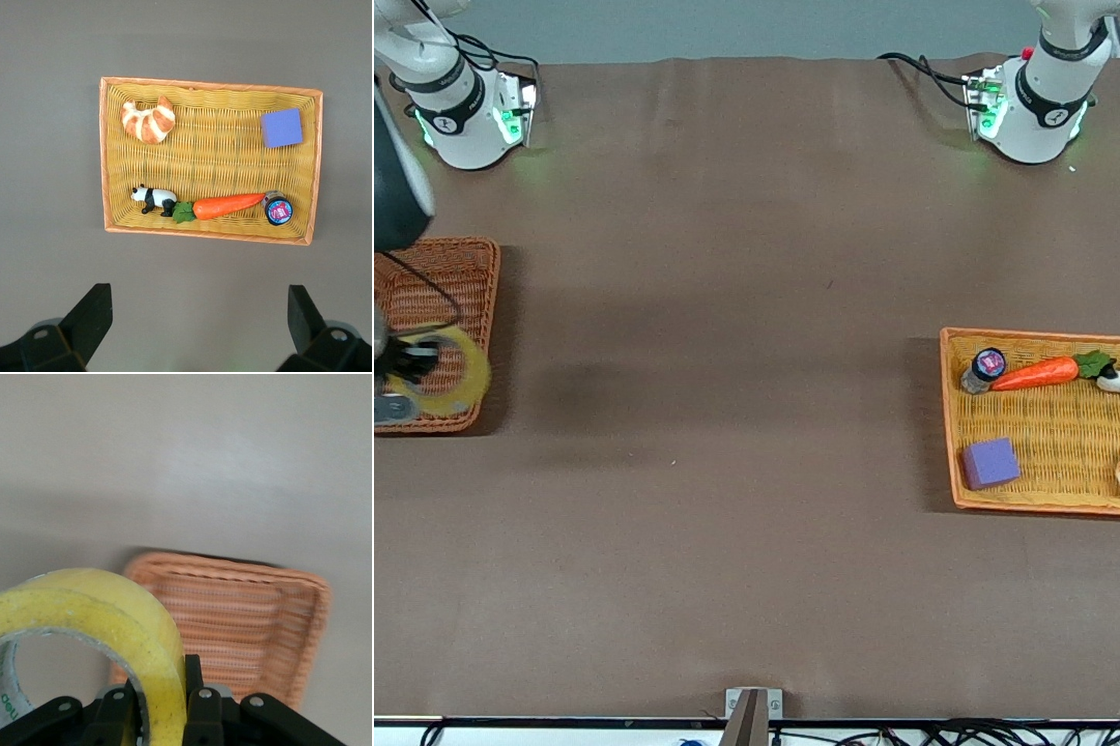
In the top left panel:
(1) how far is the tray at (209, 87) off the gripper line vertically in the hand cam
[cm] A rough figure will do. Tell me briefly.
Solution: You need 21 cm up.
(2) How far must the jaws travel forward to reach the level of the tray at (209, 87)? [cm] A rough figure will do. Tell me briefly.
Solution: 38 cm in the pointing direction.
